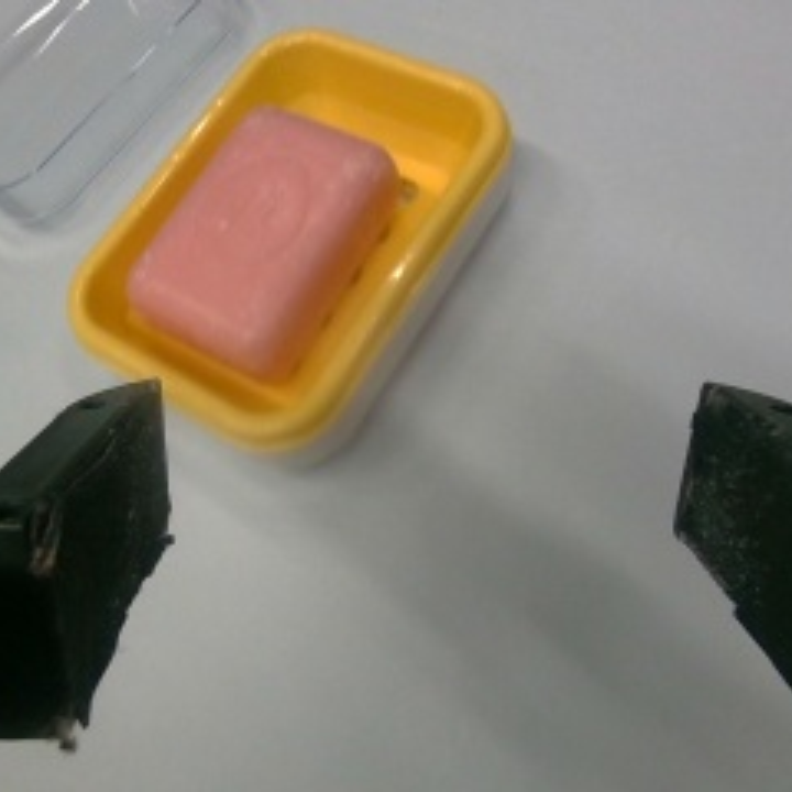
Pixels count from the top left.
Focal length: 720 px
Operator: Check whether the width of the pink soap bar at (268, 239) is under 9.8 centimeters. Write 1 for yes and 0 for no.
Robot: 1
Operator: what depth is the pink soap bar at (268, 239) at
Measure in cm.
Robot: 20
